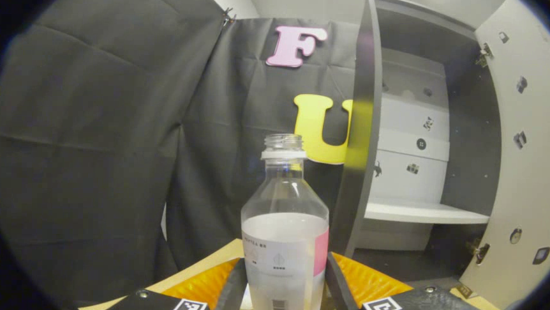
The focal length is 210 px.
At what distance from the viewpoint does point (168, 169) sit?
34.63 inches

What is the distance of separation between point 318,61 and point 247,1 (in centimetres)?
196.5

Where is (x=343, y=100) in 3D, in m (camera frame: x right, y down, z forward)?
(0.298, -0.270, 0.826)

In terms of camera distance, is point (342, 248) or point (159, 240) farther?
point (159, 240)

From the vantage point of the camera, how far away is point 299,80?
2.928 ft

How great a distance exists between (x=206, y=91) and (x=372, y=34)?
2.705ft

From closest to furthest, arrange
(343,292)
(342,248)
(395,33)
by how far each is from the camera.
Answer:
(343,292)
(342,248)
(395,33)

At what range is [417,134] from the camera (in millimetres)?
581

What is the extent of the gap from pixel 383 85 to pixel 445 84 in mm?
301

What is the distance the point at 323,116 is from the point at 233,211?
0.621 metres

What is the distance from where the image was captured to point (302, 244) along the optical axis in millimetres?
104

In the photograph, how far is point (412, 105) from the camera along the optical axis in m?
0.597

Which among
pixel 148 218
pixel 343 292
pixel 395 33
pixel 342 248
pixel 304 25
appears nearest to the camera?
pixel 343 292

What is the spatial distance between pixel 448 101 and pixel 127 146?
4.192ft

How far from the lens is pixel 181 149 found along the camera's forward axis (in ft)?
3.009

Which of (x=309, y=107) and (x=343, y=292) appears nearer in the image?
(x=343, y=292)

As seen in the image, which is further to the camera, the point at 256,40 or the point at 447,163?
the point at 256,40

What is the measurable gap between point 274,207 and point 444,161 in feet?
2.422

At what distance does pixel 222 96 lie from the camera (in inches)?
36.27

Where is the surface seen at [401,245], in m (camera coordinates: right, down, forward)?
(0.418, 0.345, 0.523)

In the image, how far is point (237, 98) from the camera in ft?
3.040

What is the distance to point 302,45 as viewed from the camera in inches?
36.69

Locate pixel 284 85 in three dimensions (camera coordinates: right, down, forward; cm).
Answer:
(4.3, -36.8, 90.0)
